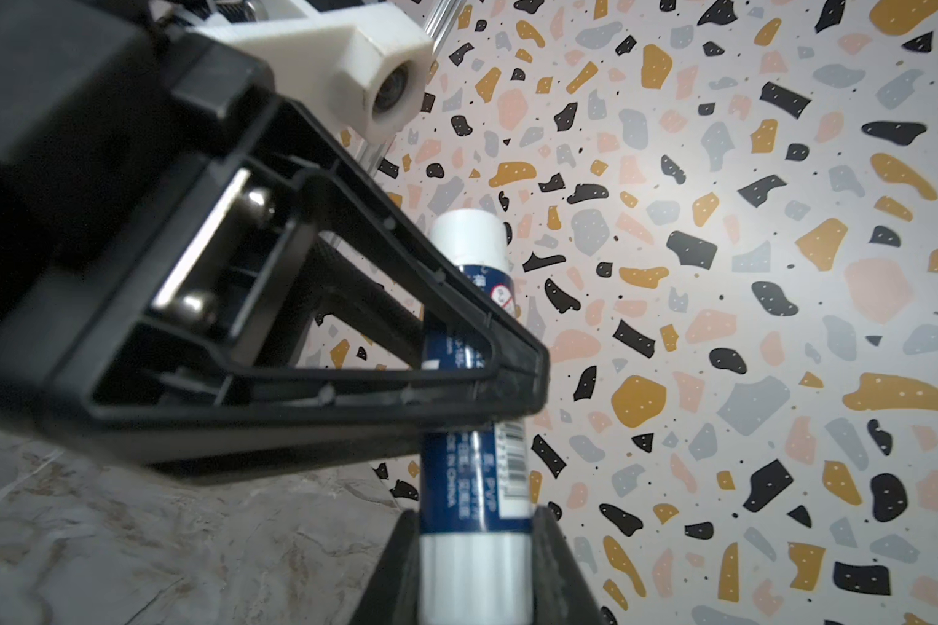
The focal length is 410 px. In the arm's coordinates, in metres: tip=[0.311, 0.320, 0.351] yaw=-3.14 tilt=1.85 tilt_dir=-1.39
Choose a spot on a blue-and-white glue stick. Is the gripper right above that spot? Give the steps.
Blue-and-white glue stick: at (474, 500)
Going straight down, the gripper lands at: (470, 530)
Offset right in the image: about -0.006 m
Offset up in the image: about -0.010 m (measured parallel to the ground, though from here the point appears above the landing spot)
Image right, in the arm's axes = (cos(yaw), sin(yaw)) = (cos(-3.14), sin(-3.14)) = (-1.000, -0.002)
Image up, in the arm's axes = (-sin(yaw), cos(yaw)) = (0.002, -1.000)
Move = offset right * image right + offset up * image up = -0.006 * (-1.000, -0.002) + (-0.010) * (0.002, -1.000) = (0.006, 0.010) m
Target = tip + move = (0.311, 0.320) + (0.006, 0.010) = (0.317, 0.330) m
Distance to move = sqrt(0.006^2 + 0.010^2) = 0.012 m
Lined up (within 0.02 m)? 0.012 < 0.02, so yes
